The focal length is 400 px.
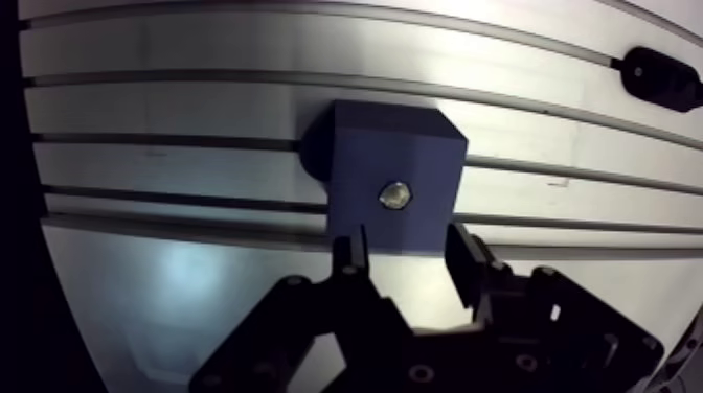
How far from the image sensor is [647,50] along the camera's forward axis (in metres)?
0.239

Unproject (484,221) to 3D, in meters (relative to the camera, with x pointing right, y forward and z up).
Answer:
(0.125, 0.323, -0.017)

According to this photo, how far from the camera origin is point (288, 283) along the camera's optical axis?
127 millimetres

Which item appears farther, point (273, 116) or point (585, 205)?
point (585, 205)

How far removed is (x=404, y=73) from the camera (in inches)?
10.33

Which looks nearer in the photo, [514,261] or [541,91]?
[541,91]

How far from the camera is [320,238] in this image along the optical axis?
320mm

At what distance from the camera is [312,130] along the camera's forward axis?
275mm

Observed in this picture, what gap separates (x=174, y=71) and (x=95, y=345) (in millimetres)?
319

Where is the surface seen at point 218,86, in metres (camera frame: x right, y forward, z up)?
(-0.083, 0.264, 0.080)

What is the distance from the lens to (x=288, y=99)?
271 mm

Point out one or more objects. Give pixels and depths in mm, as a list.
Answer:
- blue block [361, 157]: 217 mm

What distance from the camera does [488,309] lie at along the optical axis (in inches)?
4.35

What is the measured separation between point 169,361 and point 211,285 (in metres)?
0.130

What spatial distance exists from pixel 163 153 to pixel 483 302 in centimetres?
25.5

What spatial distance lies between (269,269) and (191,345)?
0.442ft

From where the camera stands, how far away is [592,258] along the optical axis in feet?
1.074

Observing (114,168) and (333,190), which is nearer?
(333,190)
